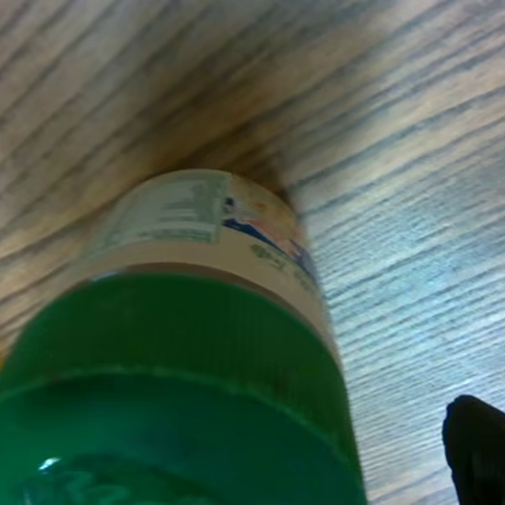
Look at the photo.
* **offset from gripper axis to the green-lidded jar (meters):** 0.01 left, 0.03 up
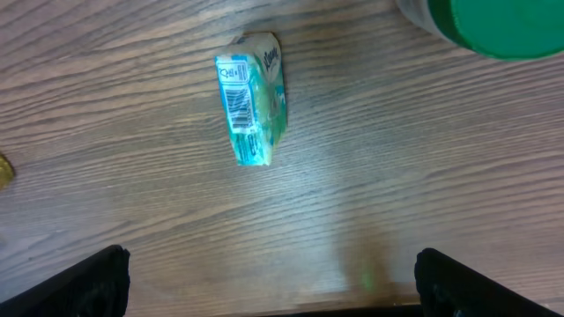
* **offset from gripper axis to the printed barcode at pixel <238, 95> (meters):** 0.02 left, 0.04 up
